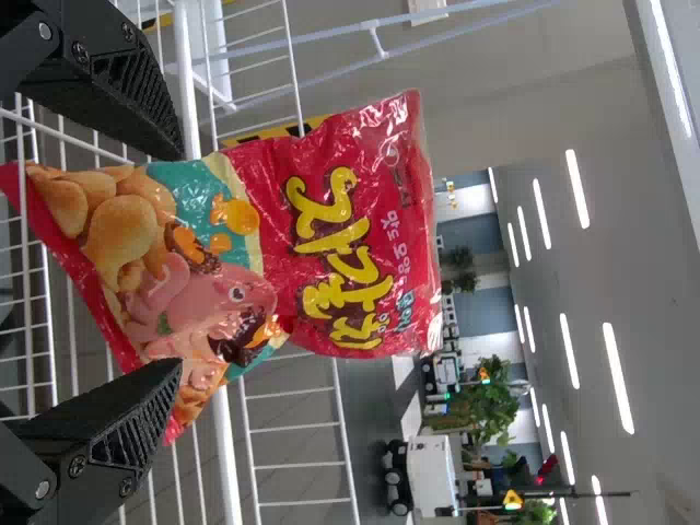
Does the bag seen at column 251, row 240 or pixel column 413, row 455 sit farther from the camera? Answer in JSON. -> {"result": "pixel column 413, row 455"}
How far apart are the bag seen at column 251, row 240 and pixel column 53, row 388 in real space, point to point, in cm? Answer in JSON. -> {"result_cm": 28.6}
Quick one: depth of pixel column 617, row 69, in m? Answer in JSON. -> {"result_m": 1.266}
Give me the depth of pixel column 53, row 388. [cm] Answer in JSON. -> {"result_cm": 37.8}
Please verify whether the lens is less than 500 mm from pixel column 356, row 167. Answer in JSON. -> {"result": true}
